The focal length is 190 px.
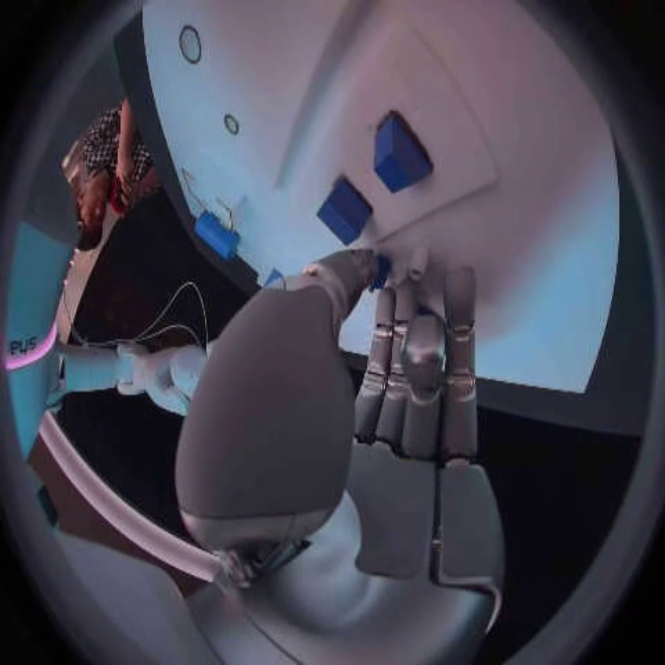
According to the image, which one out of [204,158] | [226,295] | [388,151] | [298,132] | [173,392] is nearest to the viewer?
[388,151]

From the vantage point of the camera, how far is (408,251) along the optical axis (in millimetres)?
105

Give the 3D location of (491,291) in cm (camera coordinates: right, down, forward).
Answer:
(9.1, -1.9, 8.6)

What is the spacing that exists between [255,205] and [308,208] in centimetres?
6.7

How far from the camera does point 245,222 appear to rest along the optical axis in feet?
0.597

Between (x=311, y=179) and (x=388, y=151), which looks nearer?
(x=388, y=151)

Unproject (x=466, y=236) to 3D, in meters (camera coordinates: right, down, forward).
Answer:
(0.063, -0.037, 0.073)

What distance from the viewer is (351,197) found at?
8.2cm

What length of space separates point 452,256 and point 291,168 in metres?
0.104

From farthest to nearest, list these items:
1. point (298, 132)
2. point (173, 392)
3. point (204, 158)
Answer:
point (173, 392) → point (204, 158) → point (298, 132)

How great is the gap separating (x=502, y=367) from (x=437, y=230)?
126mm

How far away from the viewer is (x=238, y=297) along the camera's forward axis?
62.9cm

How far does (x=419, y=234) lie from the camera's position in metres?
0.091

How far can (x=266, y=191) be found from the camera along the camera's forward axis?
0.412 feet

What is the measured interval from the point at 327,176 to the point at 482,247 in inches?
3.33

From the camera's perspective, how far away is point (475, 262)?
0.262 feet

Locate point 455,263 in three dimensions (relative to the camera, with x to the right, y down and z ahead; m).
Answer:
(0.067, -0.031, 0.090)

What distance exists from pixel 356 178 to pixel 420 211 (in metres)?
0.032

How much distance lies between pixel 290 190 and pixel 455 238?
10.6cm

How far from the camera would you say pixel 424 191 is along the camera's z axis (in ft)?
0.210

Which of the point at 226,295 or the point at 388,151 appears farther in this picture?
the point at 226,295

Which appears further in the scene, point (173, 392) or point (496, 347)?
point (173, 392)

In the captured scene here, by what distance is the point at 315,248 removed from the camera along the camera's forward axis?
0.507 feet
